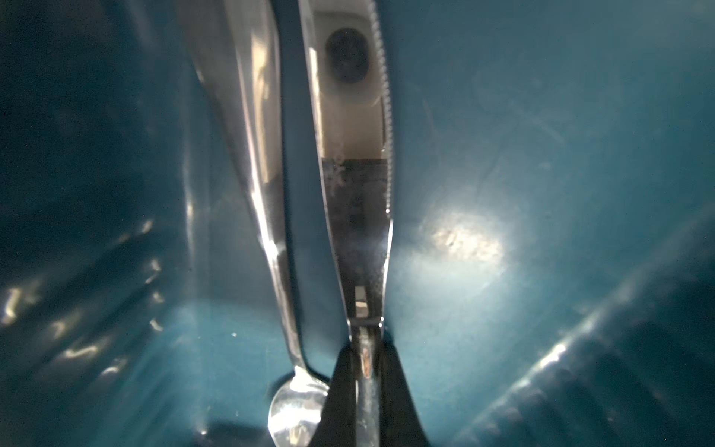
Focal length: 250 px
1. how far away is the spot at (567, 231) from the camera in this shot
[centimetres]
Somewhere near 7.0 centimetres.
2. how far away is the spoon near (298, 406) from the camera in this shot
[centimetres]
Somewhere near 10.9 centimetres.
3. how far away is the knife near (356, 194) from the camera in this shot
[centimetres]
Somewhere near 6.2 centimetres.
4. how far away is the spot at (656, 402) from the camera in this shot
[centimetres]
Somewhere near 7.1 centimetres.
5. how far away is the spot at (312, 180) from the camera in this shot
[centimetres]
Somewhere near 6.2 centimetres.
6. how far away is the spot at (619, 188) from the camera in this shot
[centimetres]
Somewhere near 6.3 centimetres.
